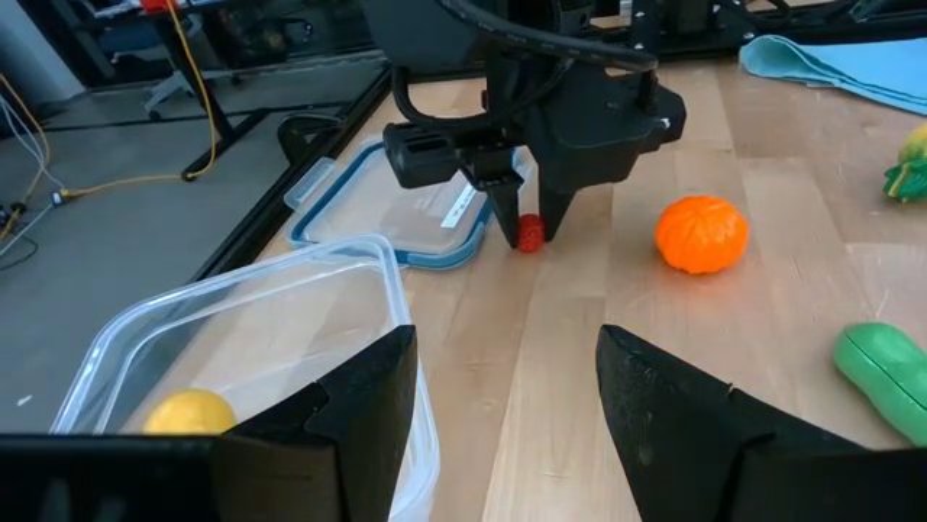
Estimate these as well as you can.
[request] Should the hand be moved left or right to match up with the blue-rimmed lid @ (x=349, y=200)?
[reply] left
[request] How far are the fingers' ends from the red berry? In m, please. Number only.
[reply] 0.232
[request] Ignoring left-right and up-down, how far ahead of the fingers along the gripper's axis is the blue-rimmed lid? In m, please. Number only.
[reply] 0.323
